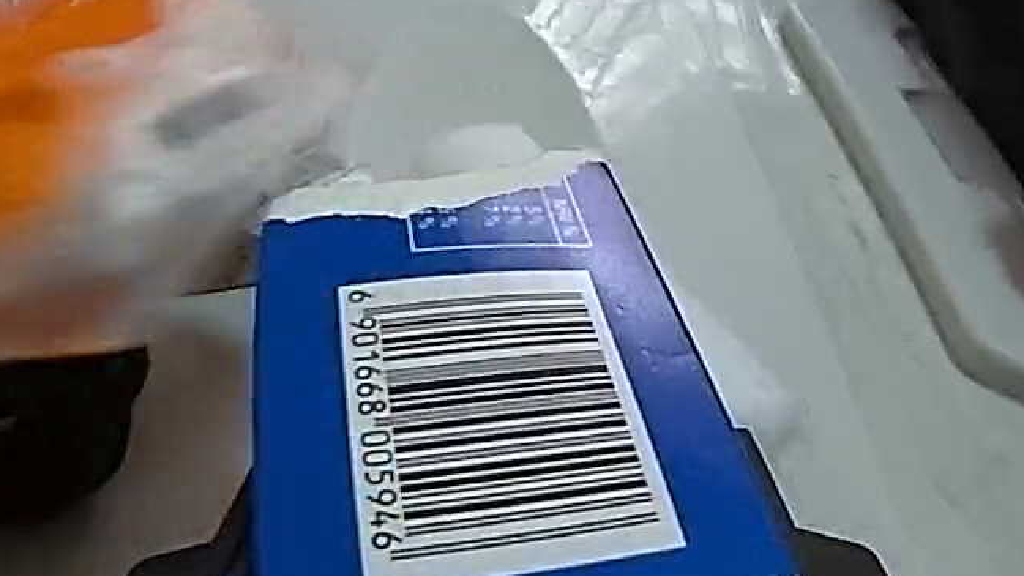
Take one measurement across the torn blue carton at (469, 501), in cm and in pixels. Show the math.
Physical span ≈ 4.8 cm
Endpoints: (253, 530), (757, 464)
Span in pixels = √((757 − 253)² + (530 − 464)²) = 508 px
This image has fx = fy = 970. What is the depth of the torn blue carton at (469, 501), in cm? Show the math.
Depth = focal length × physical span ÷ span in pixels = 970 × 4.8 ÷ 508 = 9.2 cm
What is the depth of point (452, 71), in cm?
29.3
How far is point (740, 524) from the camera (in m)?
0.085
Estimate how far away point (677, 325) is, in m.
0.105
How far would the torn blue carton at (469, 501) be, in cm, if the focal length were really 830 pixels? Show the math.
Depth = focal length × physical span ÷ span in pixels = 830 × 4.8 ÷ 508 = 7.8 cm
